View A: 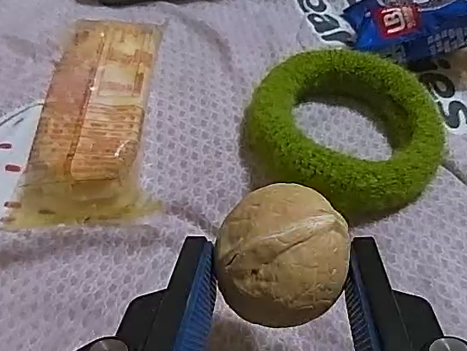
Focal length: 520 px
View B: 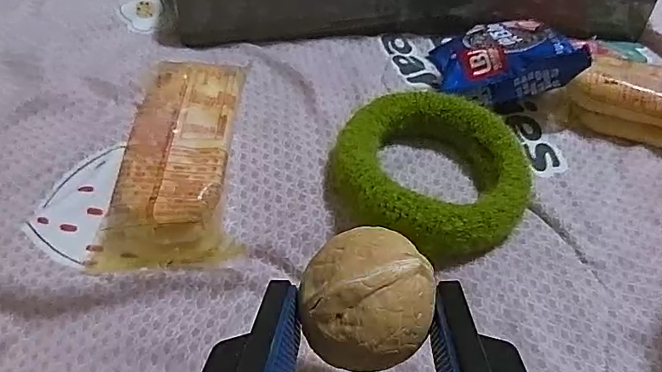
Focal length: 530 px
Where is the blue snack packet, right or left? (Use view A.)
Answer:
right
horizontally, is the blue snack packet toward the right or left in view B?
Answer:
right
